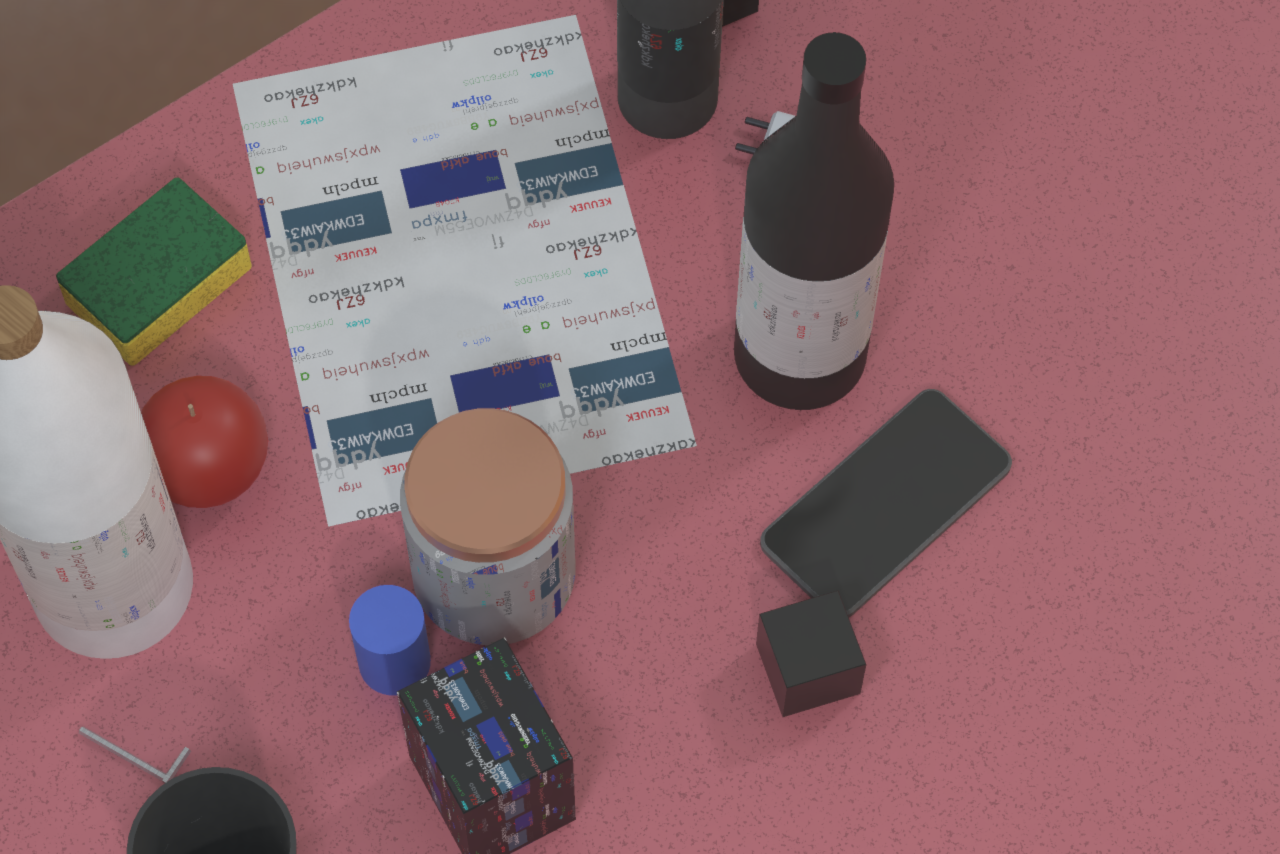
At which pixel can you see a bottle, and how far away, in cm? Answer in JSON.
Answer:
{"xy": [813, 239], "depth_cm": 147.0}

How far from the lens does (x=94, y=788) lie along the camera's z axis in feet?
5.051

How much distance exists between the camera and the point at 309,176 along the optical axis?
170.5 cm

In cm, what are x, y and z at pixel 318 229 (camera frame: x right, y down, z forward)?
(-18.7, -11.5, 168.9)

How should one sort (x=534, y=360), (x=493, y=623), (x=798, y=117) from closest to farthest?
(x=798, y=117) < (x=493, y=623) < (x=534, y=360)

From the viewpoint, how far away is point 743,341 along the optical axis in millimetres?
1611

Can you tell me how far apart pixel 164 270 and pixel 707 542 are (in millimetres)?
343

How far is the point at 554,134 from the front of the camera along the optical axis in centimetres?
171.8

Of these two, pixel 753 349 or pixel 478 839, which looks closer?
pixel 478 839

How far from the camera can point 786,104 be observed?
1.729 meters

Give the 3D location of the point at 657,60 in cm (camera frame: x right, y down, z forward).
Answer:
(1.0, -20.7, 164.3)

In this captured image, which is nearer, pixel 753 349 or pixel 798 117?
pixel 798 117

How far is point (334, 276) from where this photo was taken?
1676 mm

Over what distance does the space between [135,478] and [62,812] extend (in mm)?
215

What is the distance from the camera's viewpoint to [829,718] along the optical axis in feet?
5.115

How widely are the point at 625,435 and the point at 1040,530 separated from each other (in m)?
0.237

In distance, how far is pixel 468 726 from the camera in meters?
1.451

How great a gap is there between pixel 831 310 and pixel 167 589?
1.251ft
